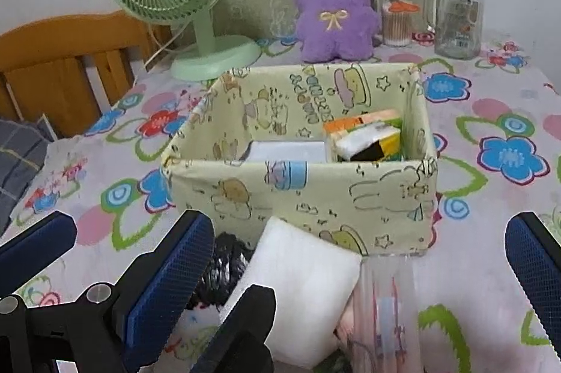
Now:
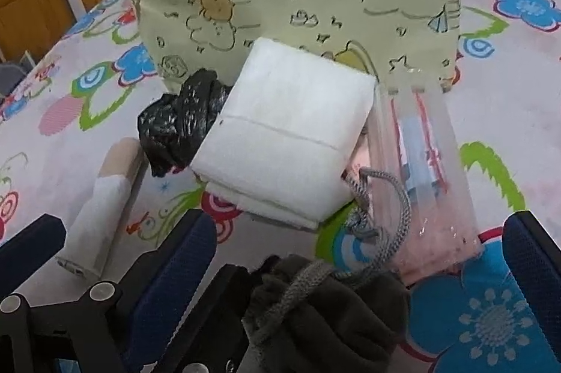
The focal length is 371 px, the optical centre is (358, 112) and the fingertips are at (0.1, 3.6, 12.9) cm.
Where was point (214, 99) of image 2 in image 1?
[235, 261]
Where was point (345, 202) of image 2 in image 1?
[333, 351]
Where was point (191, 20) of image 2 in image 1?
[215, 197]
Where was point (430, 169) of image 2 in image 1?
[395, 341]
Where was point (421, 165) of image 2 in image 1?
[389, 337]
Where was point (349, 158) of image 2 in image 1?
[339, 318]
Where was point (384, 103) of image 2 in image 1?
[367, 281]
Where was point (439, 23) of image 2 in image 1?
[416, 214]
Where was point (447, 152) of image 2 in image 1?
[410, 327]
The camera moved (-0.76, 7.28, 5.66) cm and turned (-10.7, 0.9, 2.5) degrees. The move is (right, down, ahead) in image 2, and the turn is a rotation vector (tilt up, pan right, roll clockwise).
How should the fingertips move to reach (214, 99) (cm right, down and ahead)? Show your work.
Match in image 1: (235, 261)
Lens distortion: too large to triangulate
Depth by eye: about 19.7 cm
Right of the camera: about -8.1 cm
Down from the camera: about -0.7 cm
Offset = (right, down, depth) - fingertips = (-8.1, -0.7, 19.7) - (0.1, 3.6, 12.9) = (-8.2, -4.3, 6.8) cm
Is that point where the fingertips would close? no
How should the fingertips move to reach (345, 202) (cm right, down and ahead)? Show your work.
Match in image 1: (333, 351)
Lens distortion: too large to triangulate
Depth by eye: about 17.3 cm
Right of the camera = (x - centre x) * depth / focal length = (345 - 358) * 17.3 / 371 = -0.6 cm
Down from the camera = (y - centre y) * depth / focal length = (202 - 112) * 17.3 / 371 = 4.2 cm
Offset = (right, down, depth) - fingertips = (-0.6, 4.2, 17.3) - (0.1, 3.6, 12.9) = (-0.7, 0.6, 4.4) cm
Is that point where the fingertips would close? no
